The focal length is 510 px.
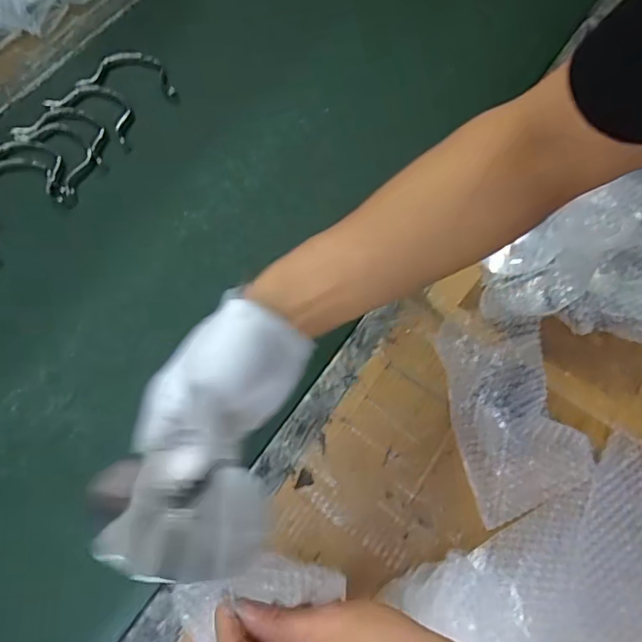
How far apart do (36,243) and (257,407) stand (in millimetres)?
381

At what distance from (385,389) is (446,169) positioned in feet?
0.758

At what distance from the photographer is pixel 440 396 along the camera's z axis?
0.482m

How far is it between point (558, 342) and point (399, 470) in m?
0.198

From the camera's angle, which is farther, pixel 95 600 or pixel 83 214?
pixel 83 214

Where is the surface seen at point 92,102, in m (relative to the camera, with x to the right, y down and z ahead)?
(-0.273, -0.261, 0.614)

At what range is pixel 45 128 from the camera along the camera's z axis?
59.4cm

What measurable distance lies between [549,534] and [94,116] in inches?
25.44

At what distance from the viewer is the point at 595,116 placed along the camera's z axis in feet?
0.912

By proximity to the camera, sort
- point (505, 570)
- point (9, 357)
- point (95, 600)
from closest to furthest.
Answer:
point (505, 570)
point (95, 600)
point (9, 357)

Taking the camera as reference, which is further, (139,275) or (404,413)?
(139,275)

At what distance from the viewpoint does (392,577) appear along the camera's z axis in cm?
43.0

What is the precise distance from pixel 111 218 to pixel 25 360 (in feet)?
0.566

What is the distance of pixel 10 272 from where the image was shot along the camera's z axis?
533 mm

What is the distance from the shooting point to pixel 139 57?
25.04 inches

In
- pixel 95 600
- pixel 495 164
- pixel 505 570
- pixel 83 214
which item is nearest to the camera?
pixel 495 164

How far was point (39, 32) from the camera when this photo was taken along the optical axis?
26.12 inches

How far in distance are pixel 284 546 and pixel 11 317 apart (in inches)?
13.88

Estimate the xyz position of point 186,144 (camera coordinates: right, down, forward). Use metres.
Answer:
(-0.157, -0.205, 0.597)

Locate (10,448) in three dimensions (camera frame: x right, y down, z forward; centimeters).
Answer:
(-28.1, 11.5, 46.5)

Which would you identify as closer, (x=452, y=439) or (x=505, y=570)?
(x=505, y=570)

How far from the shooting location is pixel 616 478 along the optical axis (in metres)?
0.444

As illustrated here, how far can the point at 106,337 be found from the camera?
0.513 m
